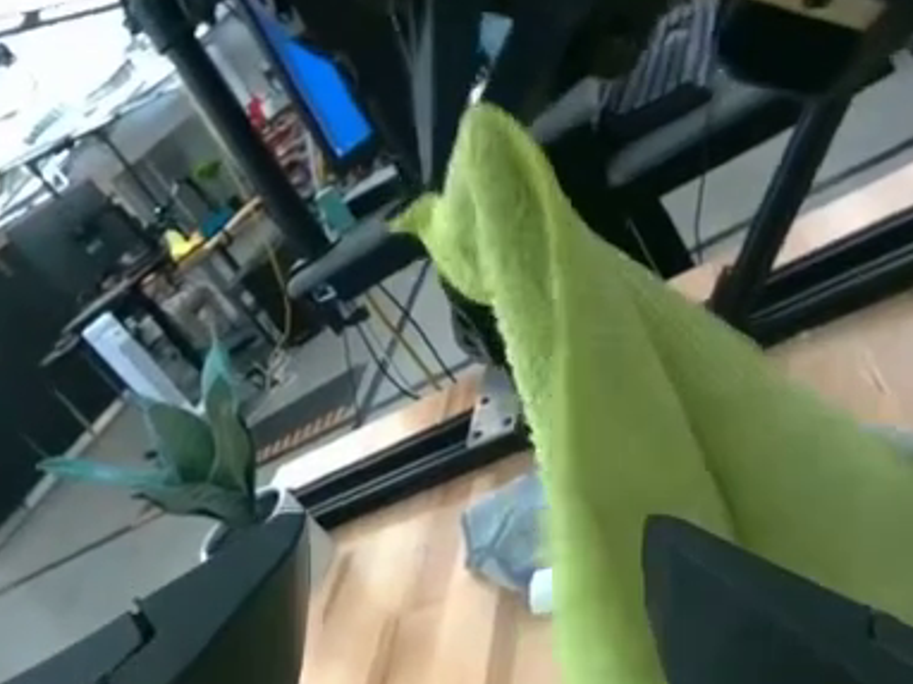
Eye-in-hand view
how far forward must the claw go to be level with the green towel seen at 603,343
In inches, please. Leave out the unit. 1.4
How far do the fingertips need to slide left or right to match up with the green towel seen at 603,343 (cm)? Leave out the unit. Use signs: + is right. 2.5
